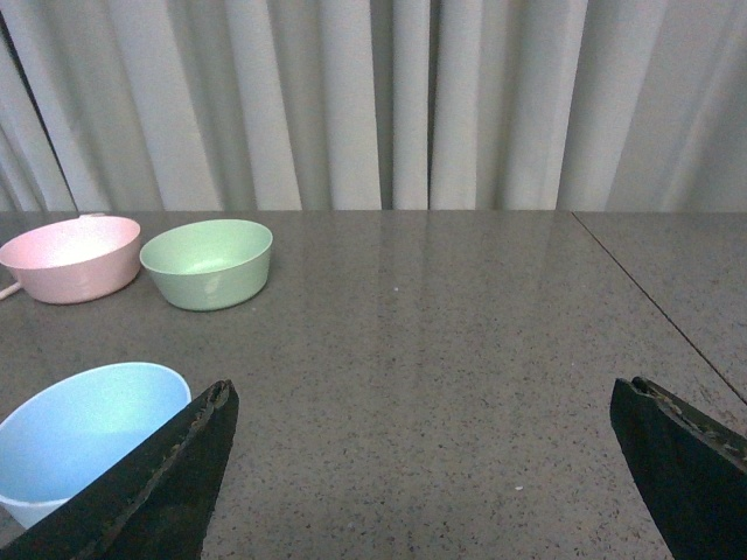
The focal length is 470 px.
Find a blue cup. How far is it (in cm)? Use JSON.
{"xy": [63, 438], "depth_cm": 21.9}
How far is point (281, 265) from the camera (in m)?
0.488
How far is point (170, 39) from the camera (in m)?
0.532
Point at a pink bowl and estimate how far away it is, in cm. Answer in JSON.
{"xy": [86, 271], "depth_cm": 40.9}
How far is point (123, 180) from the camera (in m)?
0.645
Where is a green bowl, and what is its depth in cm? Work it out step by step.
Pixel: (195, 280)
Opposite edges: (142, 264), (269, 264)
Size in the image = 269 − 142 = 127 px
Real size ≈ 10.9 cm
Distance from the camera = focal length × real size / size in the image = 470 × 10.9 / 127 = 40.3 cm
